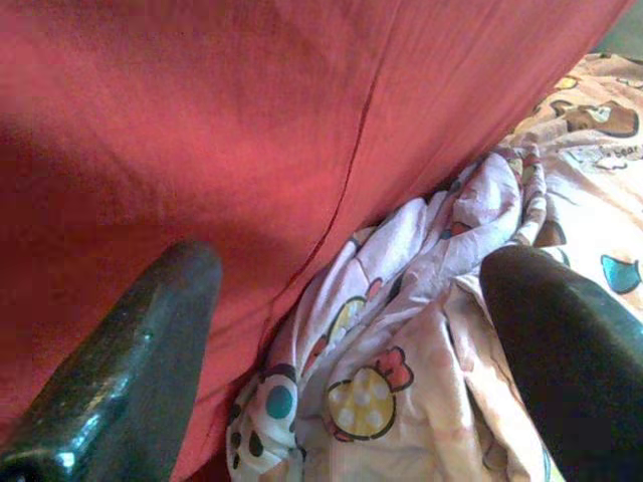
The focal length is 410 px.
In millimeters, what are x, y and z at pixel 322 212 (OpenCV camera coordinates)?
(0, -13, 187)

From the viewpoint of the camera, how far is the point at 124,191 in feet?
0.302

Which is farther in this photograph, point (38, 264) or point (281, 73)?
point (281, 73)

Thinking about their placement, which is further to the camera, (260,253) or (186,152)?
(260,253)

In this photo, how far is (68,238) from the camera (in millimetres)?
92

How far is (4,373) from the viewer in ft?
0.353

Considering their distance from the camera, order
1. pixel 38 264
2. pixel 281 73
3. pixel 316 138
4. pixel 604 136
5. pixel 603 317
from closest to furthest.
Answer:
1. pixel 603 317
2. pixel 38 264
3. pixel 281 73
4. pixel 316 138
5. pixel 604 136

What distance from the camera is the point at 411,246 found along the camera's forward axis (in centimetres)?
47.7

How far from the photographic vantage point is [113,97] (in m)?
0.079

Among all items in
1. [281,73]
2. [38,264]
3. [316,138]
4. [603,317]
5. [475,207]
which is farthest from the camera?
[475,207]

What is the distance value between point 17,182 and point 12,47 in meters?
0.024

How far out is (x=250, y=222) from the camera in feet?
0.471

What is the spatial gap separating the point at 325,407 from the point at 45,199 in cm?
34.3

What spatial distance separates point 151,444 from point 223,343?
199 mm

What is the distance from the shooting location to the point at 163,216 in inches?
4.22

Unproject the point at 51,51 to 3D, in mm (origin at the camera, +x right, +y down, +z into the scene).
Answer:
(-46, -32, 68)

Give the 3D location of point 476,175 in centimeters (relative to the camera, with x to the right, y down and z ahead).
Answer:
(22.7, -9.6, 58.1)

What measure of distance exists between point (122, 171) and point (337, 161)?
9.7cm

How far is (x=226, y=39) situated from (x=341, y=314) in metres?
0.325

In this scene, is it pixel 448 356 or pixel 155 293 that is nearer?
pixel 155 293

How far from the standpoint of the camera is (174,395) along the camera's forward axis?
7.3cm

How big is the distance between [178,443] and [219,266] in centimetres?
4.0

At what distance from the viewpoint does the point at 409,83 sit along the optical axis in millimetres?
184
